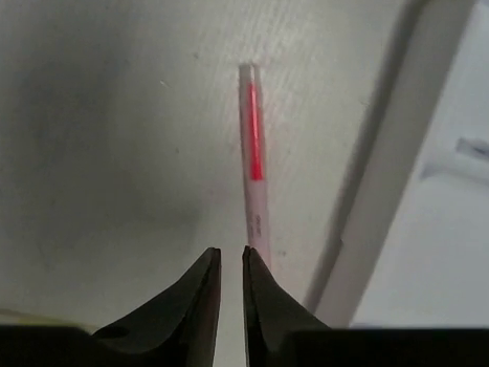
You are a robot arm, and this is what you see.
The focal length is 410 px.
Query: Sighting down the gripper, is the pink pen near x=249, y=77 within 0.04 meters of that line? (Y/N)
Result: Y
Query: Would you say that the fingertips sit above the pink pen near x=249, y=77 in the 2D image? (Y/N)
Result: N
